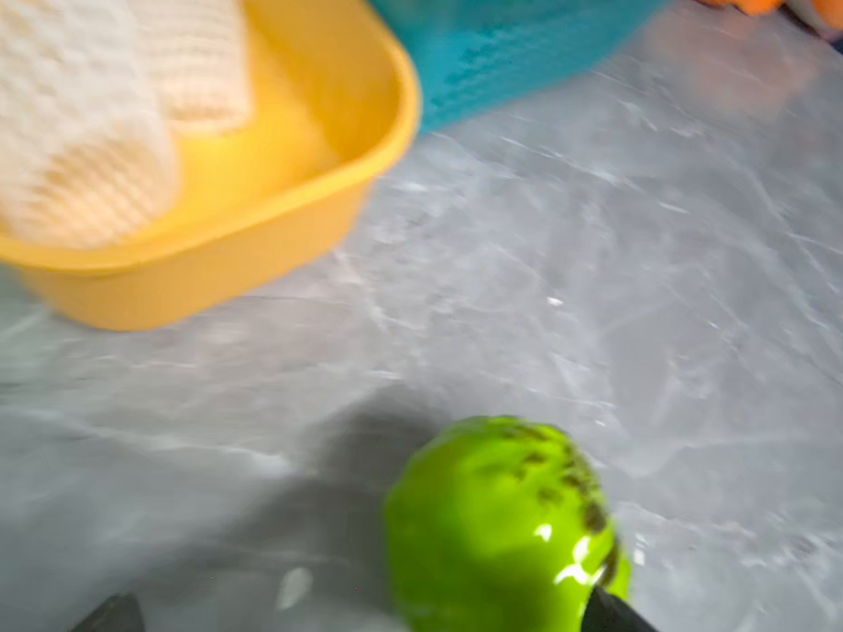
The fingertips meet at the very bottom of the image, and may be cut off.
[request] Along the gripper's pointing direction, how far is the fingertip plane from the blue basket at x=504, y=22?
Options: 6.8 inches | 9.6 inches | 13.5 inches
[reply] 6.8 inches
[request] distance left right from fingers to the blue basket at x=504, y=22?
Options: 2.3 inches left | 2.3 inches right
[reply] 2.3 inches right
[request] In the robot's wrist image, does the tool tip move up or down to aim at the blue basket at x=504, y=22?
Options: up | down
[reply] up
